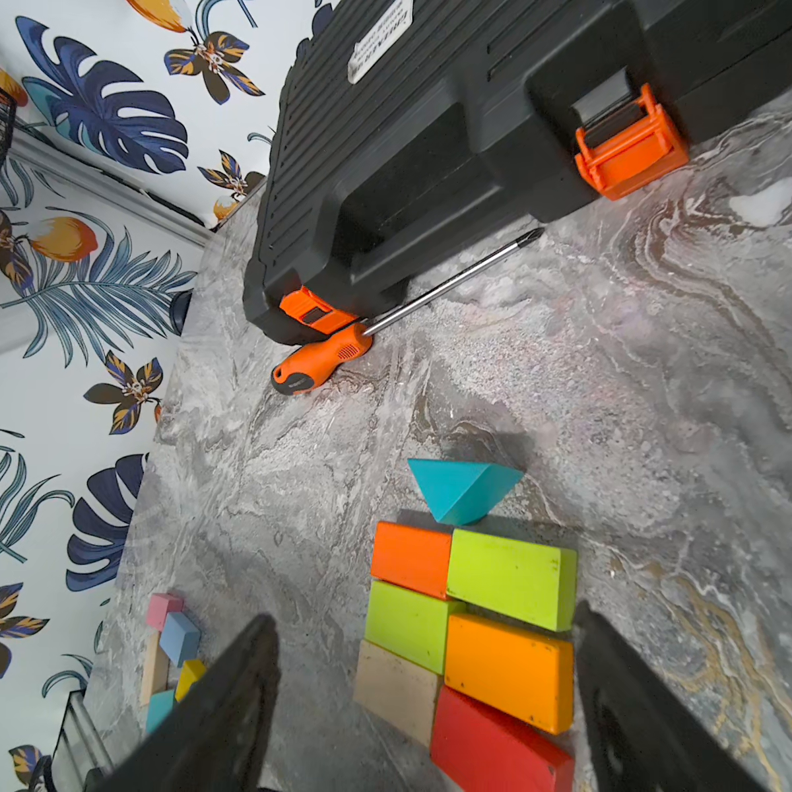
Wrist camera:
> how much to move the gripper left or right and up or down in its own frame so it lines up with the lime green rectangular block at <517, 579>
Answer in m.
0.04 m right, 0.07 m down
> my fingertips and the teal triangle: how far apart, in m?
0.12 m
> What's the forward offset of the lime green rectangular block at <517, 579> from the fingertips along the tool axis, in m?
0.08 m
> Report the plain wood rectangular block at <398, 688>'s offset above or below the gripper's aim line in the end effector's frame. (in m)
0.14 m down
